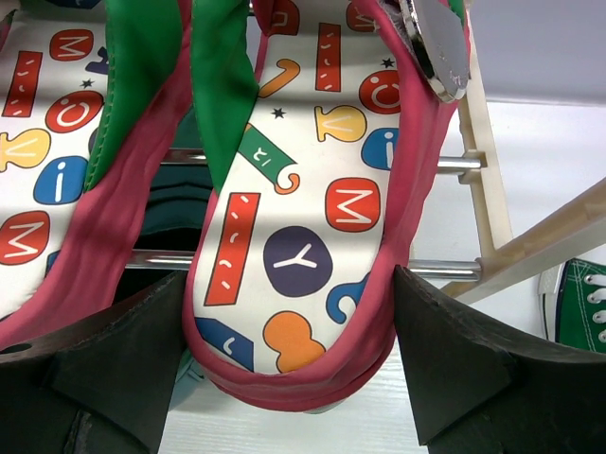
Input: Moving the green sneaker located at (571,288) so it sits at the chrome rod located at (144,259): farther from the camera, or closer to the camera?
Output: closer
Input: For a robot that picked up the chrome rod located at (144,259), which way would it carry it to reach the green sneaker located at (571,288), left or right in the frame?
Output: right
